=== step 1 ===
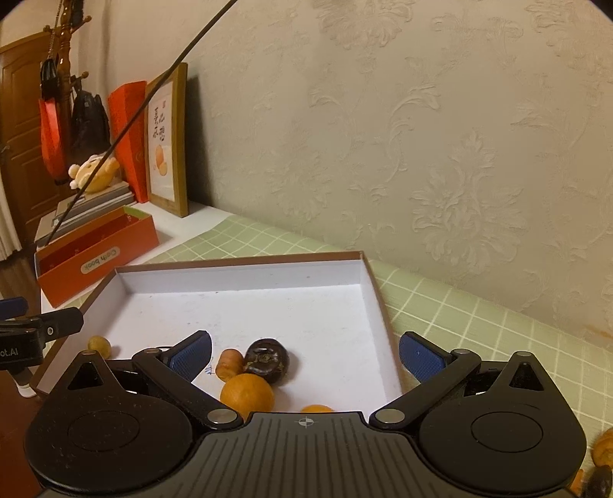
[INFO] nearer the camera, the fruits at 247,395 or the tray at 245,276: The fruits.
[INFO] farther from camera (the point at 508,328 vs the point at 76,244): The point at 76,244.
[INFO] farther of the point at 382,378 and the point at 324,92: The point at 324,92.
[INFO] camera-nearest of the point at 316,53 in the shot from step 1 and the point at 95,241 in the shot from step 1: The point at 316,53 in the shot from step 1.
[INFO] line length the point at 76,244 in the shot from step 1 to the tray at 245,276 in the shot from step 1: 44.4 cm.
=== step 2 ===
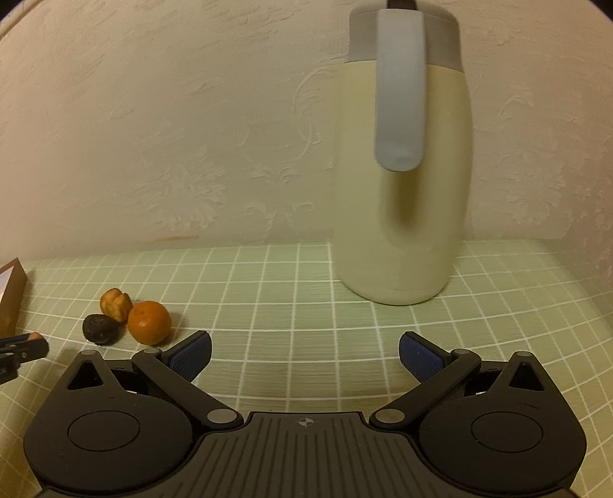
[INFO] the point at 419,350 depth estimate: 11.1 cm.
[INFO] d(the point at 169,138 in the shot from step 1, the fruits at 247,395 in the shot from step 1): 59.1 cm.
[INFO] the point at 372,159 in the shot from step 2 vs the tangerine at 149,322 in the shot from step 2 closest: The point at 372,159 in the shot from step 2.
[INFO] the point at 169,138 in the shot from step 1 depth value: 55.3 cm.
